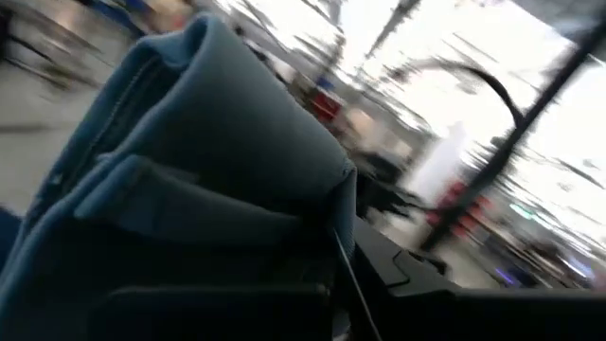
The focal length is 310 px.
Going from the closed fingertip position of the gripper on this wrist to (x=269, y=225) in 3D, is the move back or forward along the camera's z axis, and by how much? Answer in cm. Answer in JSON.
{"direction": "back", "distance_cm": 2.8}

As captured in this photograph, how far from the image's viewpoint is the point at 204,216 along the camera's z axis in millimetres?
72

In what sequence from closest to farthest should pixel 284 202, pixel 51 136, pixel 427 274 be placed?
pixel 427 274 < pixel 284 202 < pixel 51 136

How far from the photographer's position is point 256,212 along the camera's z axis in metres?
0.079

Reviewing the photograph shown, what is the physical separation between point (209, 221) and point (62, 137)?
322.4cm

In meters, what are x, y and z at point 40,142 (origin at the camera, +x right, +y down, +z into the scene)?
(-2.056, -0.238, 2.354)

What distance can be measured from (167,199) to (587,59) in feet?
2.260

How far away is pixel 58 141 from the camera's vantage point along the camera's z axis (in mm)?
2498

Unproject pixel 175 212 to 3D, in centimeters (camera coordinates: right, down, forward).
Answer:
(-2.9, 0.9, 6.9)

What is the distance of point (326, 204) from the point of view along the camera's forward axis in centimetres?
9.1

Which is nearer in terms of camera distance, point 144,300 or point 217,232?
point 144,300

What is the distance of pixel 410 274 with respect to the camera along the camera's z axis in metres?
0.063

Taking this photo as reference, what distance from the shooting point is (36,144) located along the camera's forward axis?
2311 mm

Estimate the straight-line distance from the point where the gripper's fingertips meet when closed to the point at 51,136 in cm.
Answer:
319.2

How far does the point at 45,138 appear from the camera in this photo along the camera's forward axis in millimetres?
2425

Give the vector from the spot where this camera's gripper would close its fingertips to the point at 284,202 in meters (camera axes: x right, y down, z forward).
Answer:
(-0.016, -0.011, -0.023)

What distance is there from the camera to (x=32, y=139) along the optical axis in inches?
91.50

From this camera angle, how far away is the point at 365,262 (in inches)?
2.74

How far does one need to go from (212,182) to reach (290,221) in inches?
0.93

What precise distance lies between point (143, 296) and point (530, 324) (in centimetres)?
4.5

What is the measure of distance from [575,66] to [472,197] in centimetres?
27.1

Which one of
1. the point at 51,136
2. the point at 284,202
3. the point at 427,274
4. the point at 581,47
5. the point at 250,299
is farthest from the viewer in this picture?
the point at 51,136

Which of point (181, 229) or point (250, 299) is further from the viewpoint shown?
point (181, 229)

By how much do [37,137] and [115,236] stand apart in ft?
10.217

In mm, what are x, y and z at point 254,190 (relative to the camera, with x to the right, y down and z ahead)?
(-13, 5, 80)

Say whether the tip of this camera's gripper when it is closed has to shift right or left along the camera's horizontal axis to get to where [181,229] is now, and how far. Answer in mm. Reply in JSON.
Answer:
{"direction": "left", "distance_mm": 39}

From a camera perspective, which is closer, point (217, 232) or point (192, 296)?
point (192, 296)
